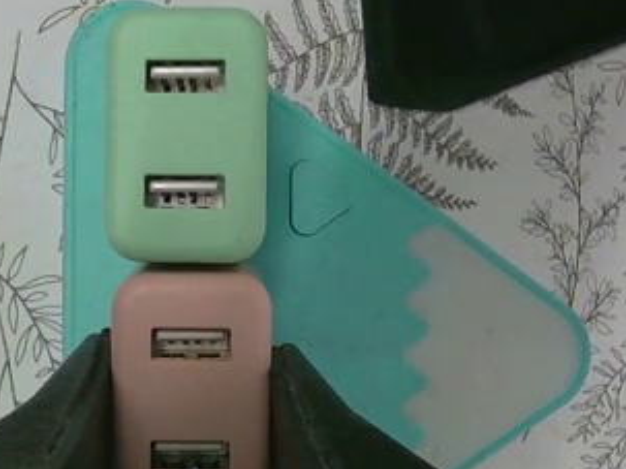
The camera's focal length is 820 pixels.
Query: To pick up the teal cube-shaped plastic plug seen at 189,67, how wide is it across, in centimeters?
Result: 2.5 cm
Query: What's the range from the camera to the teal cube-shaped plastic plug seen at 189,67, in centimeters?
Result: 12.8 cm
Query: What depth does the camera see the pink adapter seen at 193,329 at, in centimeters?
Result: 13.0 cm
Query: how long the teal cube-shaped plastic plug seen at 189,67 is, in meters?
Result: 0.040 m
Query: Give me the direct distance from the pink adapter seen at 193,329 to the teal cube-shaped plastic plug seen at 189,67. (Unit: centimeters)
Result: 4.2 cm
